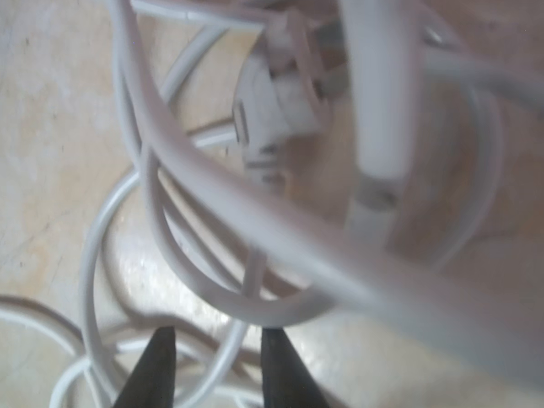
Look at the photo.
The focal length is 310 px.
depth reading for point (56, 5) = 13 cm
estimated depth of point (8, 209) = 15 cm
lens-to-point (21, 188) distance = 15 cm
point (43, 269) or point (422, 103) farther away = point (43, 269)
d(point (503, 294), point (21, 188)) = 22 cm
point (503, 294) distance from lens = 12 cm
